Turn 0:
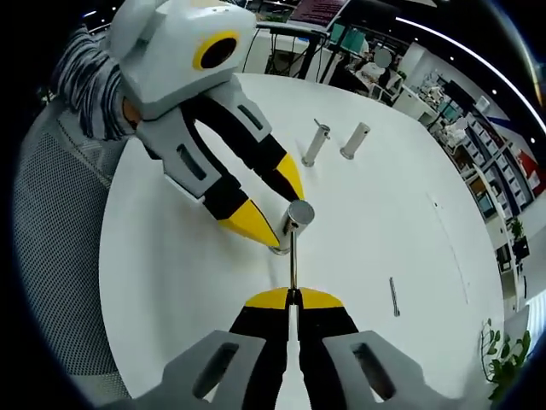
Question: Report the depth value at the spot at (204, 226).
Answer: About 164 millimeters

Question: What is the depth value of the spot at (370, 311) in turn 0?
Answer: About 158 millimeters

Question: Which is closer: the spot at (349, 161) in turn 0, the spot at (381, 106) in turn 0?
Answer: The spot at (349, 161) in turn 0

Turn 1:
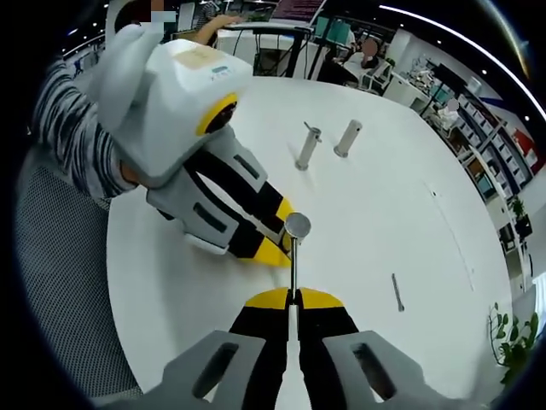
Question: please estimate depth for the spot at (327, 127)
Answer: About 320 millimeters

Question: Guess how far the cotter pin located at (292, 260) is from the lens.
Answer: About 126 millimeters

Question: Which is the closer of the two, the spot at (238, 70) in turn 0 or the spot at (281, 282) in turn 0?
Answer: The spot at (281, 282) in turn 0

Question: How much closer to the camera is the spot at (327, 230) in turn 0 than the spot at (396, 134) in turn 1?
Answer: 206 millimeters

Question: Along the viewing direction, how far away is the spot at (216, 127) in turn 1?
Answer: About 78 millimeters

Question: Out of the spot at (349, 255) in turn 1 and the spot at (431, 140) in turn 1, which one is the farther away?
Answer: The spot at (431, 140) in turn 1

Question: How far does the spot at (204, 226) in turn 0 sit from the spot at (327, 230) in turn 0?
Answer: About 131 millimeters

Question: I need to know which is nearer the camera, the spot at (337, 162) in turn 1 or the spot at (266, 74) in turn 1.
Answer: The spot at (337, 162) in turn 1

